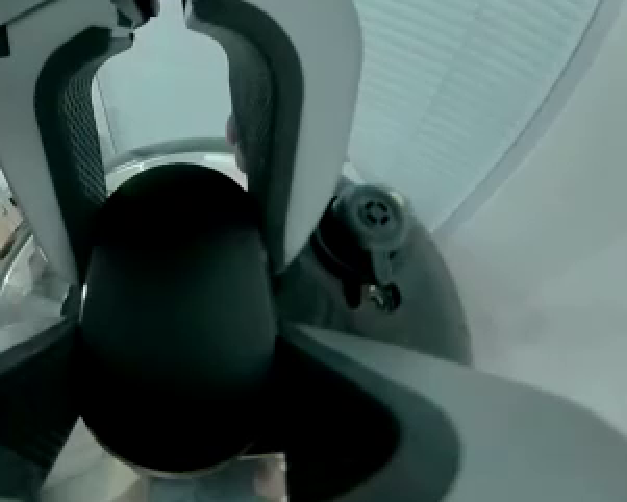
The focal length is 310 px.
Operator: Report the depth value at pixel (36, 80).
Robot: 4.8 centimetres
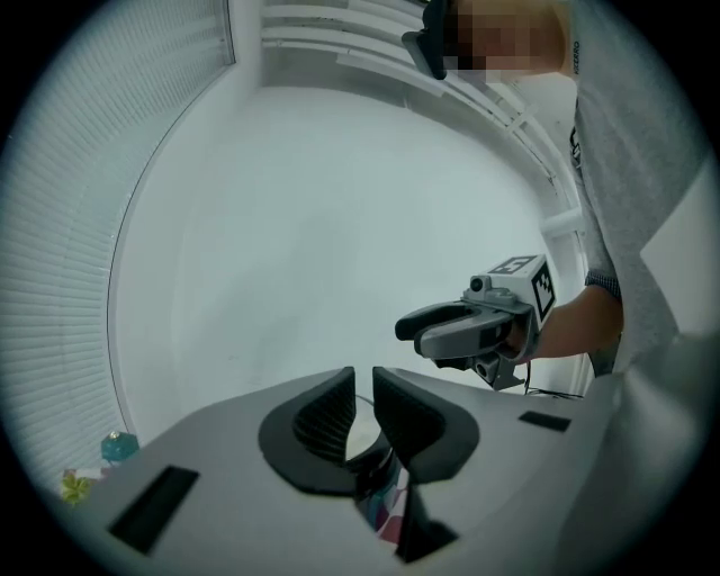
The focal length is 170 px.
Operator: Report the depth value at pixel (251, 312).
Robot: 55.4 centimetres
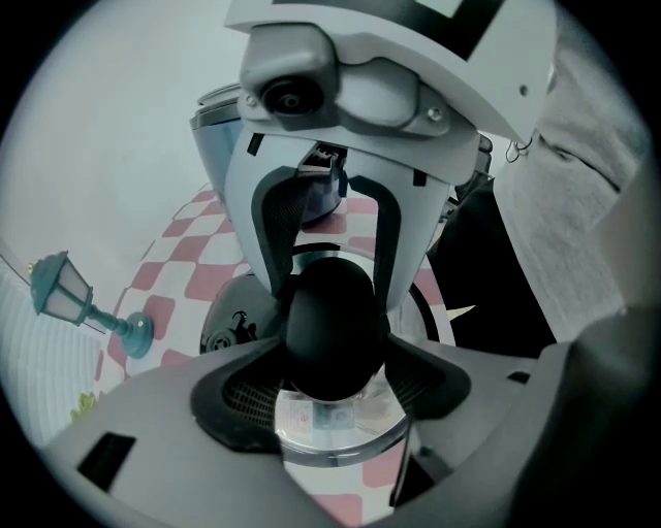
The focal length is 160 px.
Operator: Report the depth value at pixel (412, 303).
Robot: 15.9 centimetres
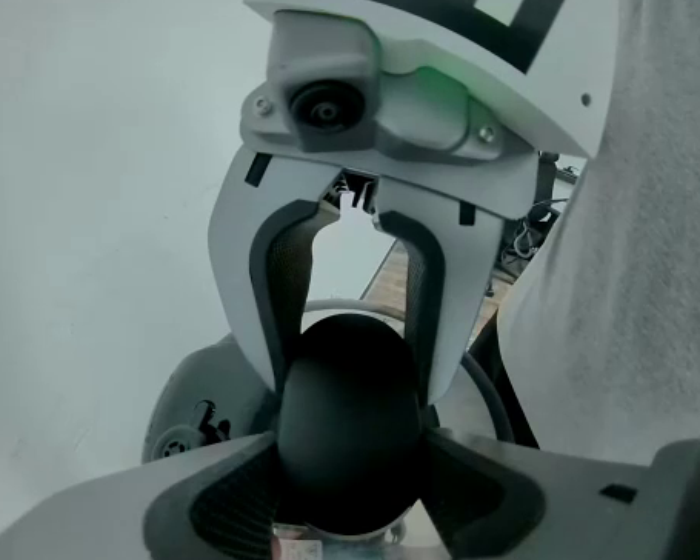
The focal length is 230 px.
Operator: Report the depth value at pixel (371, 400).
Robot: 8.4 centimetres
